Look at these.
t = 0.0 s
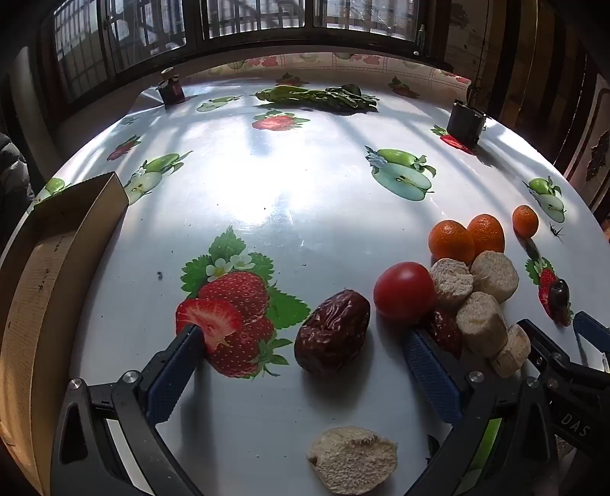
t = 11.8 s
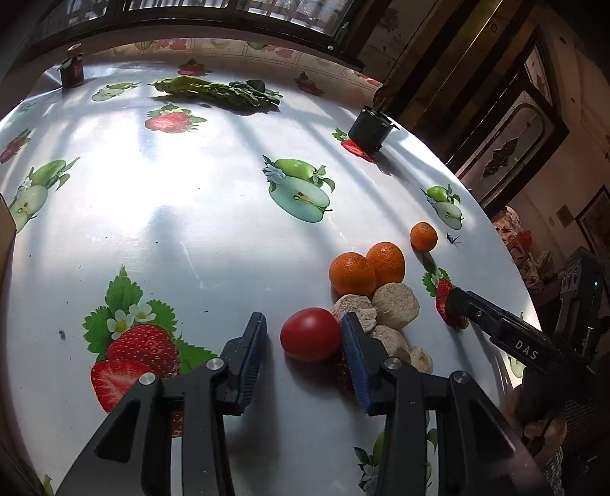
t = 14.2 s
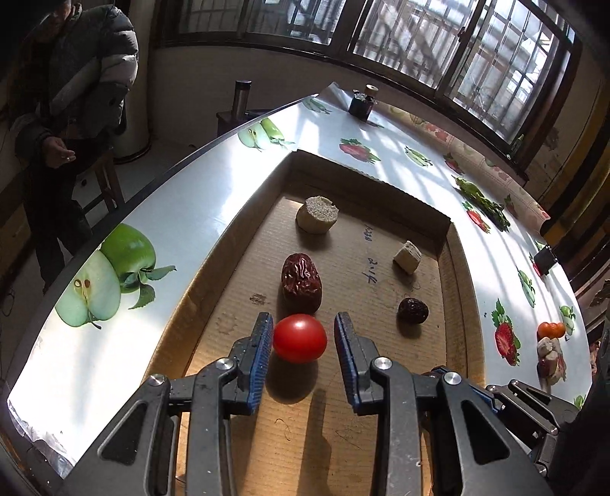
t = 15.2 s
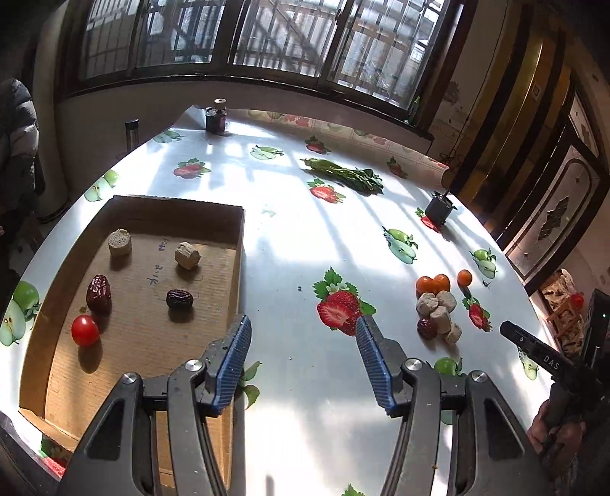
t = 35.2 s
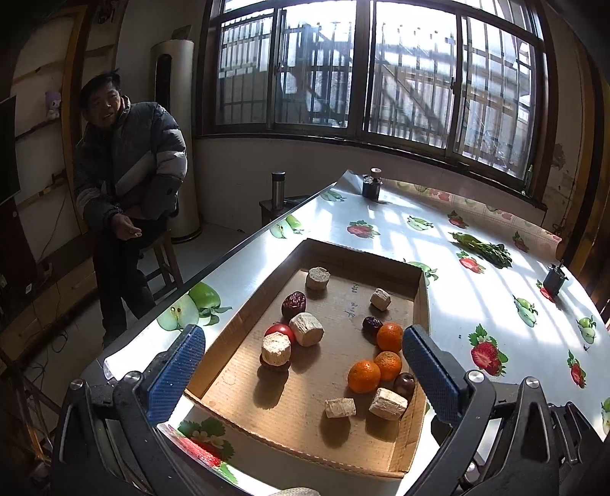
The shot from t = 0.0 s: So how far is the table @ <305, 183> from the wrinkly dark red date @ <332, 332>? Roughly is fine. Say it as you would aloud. five inches
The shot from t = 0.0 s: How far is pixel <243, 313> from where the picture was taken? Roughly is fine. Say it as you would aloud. five inches
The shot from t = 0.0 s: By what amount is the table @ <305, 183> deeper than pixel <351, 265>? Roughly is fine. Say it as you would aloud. two inches
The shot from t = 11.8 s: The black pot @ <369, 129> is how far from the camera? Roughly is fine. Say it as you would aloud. twelve inches
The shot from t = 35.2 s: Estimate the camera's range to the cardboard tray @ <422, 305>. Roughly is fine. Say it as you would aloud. eleven inches
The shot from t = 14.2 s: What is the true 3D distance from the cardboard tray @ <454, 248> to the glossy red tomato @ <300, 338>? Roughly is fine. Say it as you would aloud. eight inches
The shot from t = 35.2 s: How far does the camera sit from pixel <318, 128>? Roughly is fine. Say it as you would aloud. fifty-seven inches
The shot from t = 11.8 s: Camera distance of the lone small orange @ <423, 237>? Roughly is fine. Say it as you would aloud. nine inches
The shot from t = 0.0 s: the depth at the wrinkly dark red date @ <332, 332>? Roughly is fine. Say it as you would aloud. three inches
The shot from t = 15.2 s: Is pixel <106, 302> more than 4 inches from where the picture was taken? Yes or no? yes
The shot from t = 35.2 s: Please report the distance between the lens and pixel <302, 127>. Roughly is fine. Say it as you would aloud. fifty-nine inches
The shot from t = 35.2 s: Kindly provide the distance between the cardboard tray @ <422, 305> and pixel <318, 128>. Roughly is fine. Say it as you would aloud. fifty-nine inches
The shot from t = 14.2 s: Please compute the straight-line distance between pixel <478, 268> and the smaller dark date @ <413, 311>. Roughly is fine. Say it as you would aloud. seven inches
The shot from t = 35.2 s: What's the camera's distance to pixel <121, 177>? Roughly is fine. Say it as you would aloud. twenty-seven inches
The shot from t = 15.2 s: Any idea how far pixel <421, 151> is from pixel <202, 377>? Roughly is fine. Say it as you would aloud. sixty-five inches
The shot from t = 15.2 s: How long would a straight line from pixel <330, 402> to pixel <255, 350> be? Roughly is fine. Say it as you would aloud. three inches
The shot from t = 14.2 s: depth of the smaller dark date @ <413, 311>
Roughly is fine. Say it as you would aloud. seven inches
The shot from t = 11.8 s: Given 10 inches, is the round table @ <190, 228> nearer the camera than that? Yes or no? yes
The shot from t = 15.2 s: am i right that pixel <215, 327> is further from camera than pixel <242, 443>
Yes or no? yes
